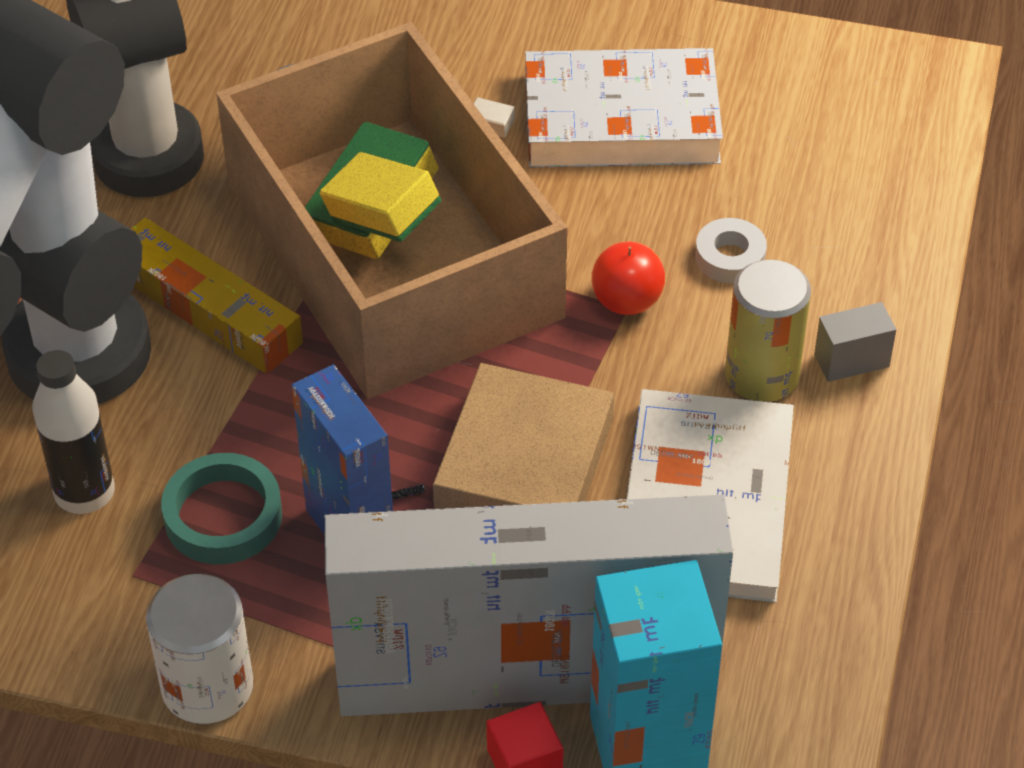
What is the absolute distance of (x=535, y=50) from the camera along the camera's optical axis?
7.985 feet

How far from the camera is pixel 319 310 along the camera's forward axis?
218.2 cm

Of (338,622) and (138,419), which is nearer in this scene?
(338,622)

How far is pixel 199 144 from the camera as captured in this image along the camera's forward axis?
230.9cm

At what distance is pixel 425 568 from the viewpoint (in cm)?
179.2

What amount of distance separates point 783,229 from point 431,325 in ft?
1.227

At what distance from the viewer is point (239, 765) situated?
2.963 m

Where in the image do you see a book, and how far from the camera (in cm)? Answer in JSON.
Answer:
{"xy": [622, 108], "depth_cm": 233.2}

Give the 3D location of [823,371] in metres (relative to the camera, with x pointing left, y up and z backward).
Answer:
(-0.277, 0.011, -2.166)

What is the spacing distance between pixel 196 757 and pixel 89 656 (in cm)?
101.9

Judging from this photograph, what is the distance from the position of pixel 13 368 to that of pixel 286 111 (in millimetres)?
359

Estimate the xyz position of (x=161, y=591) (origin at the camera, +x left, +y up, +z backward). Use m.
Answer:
(0.272, -0.161, -1.886)

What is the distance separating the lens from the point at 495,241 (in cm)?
226.3

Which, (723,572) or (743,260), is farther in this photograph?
(743,260)

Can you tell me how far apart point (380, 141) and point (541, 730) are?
2.047 ft

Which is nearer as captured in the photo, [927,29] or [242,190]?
[242,190]

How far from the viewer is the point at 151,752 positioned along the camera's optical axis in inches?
117.10

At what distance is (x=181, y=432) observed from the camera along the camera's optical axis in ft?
6.976
